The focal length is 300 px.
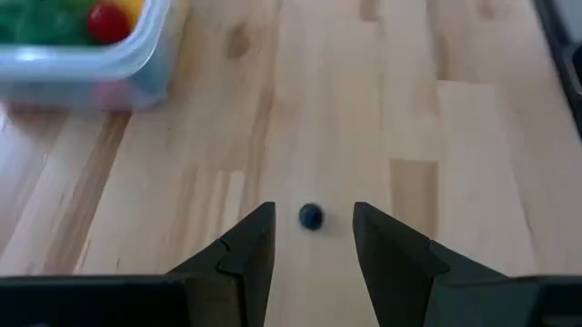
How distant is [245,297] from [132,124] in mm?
184

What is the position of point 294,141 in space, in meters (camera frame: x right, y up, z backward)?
(0.001, 0.017, -0.201)

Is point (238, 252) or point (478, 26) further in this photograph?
point (478, 26)

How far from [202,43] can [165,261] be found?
167 mm

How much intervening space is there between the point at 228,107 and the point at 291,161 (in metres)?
0.062

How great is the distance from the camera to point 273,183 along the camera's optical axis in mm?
188

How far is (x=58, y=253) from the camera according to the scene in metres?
0.169

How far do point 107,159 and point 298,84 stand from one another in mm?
142

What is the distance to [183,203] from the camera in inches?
7.18

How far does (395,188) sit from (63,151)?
0.726ft

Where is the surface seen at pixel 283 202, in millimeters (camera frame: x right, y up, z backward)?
(-6, -23, -184)

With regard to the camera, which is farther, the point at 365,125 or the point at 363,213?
the point at 365,125

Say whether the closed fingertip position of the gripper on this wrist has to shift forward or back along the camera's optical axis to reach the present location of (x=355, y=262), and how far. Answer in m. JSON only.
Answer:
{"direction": "forward", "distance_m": 0.060}

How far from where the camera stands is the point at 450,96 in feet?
0.719

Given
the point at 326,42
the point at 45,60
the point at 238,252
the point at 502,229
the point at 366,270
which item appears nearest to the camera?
the point at 238,252

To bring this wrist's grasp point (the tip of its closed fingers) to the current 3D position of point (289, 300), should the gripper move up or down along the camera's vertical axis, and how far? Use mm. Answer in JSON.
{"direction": "down", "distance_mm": 55}

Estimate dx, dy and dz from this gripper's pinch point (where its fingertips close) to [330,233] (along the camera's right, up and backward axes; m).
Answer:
(0.012, -0.022, -0.067)

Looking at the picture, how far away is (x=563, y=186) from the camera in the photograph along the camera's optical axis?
0.630 feet

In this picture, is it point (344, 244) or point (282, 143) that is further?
point (282, 143)

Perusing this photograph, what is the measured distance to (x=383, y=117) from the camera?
21.0 centimetres

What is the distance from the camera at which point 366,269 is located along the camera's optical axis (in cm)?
9.3

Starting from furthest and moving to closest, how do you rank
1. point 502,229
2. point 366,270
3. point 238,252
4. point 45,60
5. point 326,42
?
point 326,42, point 502,229, point 45,60, point 366,270, point 238,252

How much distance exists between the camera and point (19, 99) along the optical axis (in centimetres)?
19.8

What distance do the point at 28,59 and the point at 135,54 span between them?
2.41 inches

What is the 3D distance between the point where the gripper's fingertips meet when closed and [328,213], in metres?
0.073

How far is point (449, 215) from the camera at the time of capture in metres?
0.182

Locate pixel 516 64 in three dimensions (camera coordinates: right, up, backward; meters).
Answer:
(0.179, 0.081, -0.235)
